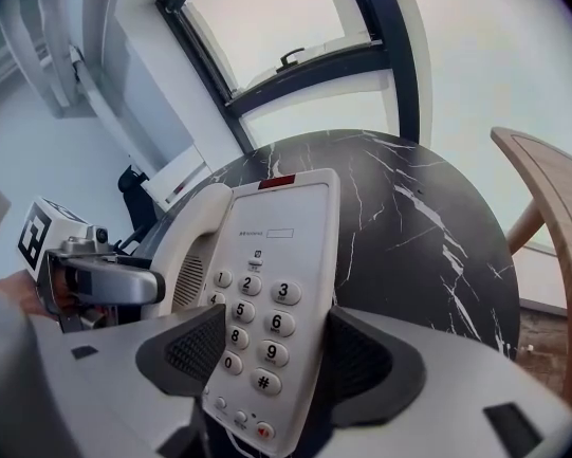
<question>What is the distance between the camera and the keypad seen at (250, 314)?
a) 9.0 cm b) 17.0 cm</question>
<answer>a</answer>
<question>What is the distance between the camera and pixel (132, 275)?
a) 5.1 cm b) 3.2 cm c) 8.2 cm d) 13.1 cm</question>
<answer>c</answer>
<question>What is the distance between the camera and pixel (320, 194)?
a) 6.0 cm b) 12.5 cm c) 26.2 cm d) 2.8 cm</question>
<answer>b</answer>
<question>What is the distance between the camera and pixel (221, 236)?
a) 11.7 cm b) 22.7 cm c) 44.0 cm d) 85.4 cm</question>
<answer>a</answer>
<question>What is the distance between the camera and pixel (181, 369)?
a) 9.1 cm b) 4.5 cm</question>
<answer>b</answer>
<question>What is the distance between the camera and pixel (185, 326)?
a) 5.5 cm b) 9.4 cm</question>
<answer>a</answer>
